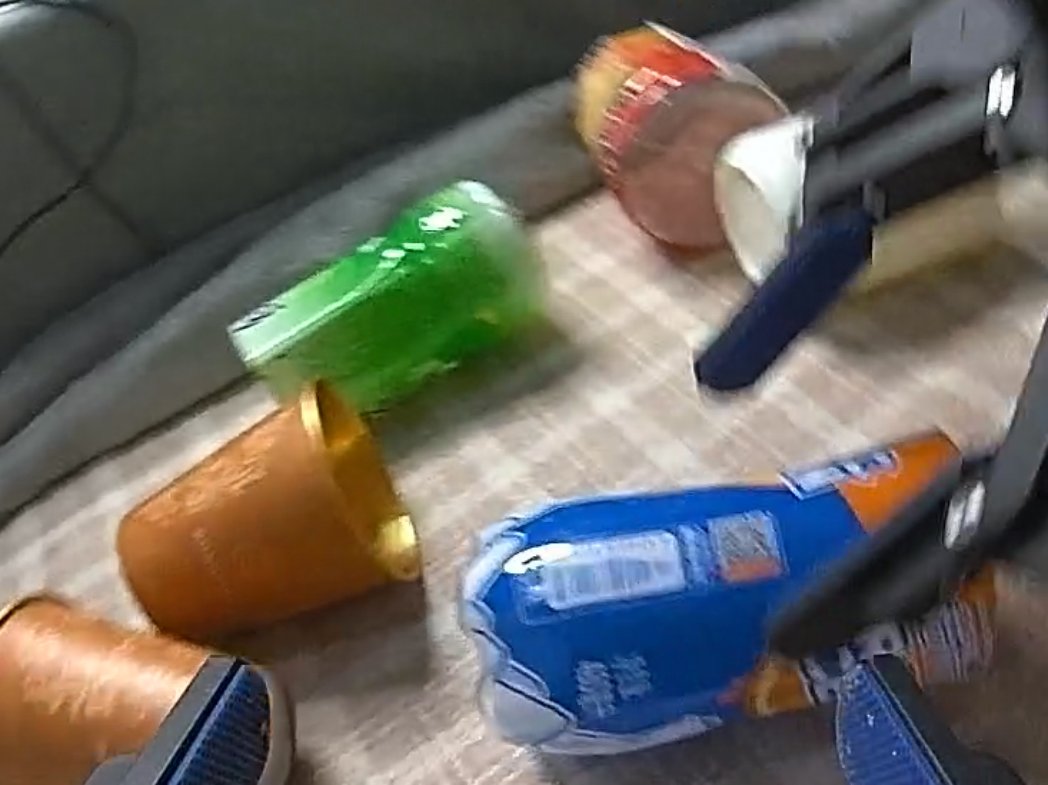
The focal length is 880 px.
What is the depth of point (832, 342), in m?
0.329
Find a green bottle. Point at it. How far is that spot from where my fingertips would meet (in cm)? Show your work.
Where the fingertips would meet: pixel (555, 661), depth ~ 13.1 cm
Green bottle: pixel (446, 283), depth ~ 32.6 cm
Forward = object depth - fingertip depth = 32.6 - 13.1 = 19.5 cm
Right of the fingertips ~ -4.1 cm
Down from the fingertips ~ -9.0 cm
Distance = sqrt(forward**2 + right**2 + down**2) = sqrt(19.5**2 + (-4.1)**2 + (-9.0)**2) = 21.9 cm
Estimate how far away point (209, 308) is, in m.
0.373
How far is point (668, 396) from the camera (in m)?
0.329
